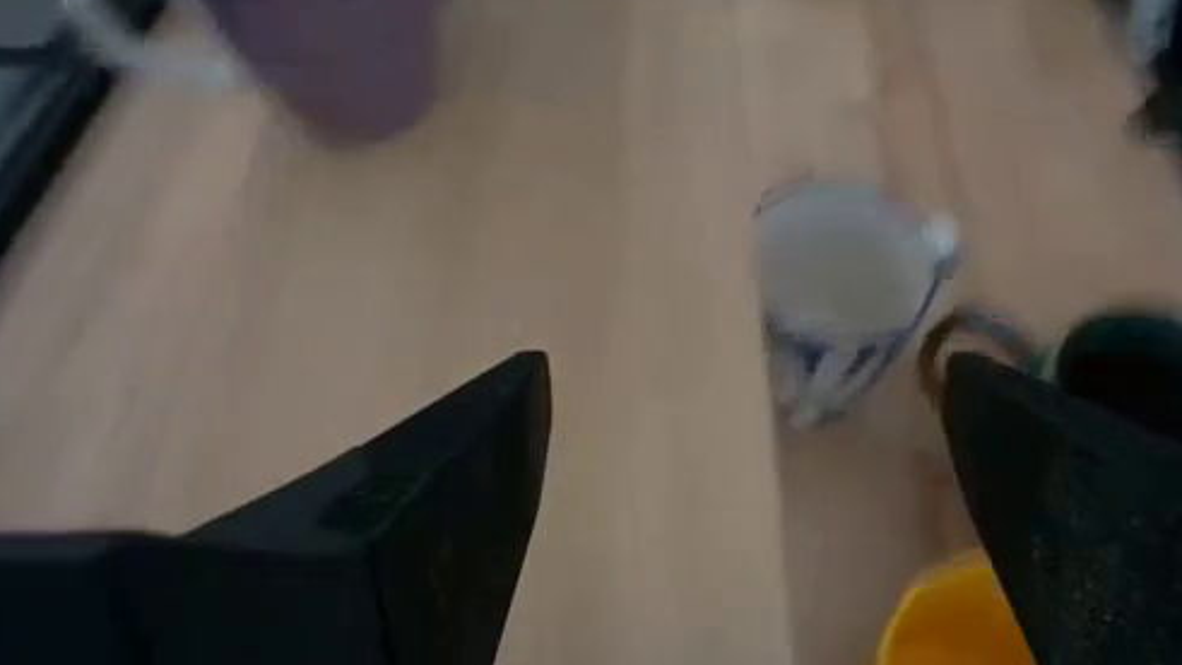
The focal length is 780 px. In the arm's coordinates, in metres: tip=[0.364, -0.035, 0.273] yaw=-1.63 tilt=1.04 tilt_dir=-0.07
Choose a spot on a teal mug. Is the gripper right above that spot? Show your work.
Teal mug: at (1156, 369)
Going straight down, the gripper lands at: (721, 635)
Error right in the image ≈ 0.195 m
Error up in the image ≈ 0.122 m
Image right, in the arm's axes = (cos(yaw), sin(yaw)) = (cos(-1.63), sin(-1.63)) = (-0.059, -0.998)
Image up, in the arm's axes = (-sin(yaw), cos(yaw)) = (0.998, -0.059)
Move = error right * image right + error up * image up = 0.195 * (-0.059, -0.998) + 0.122 * (0.998, -0.059) = (0.110, -0.202) m
Goal = tip + move = (0.364, -0.035) + (0.110, -0.202) = (0.474, -0.237) m
Distance to move = sqrt(0.110^2 + (-0.202)^2) = 0.230 m
Lined up (within 0.02 m)? 0.230 >= 0.02, so no
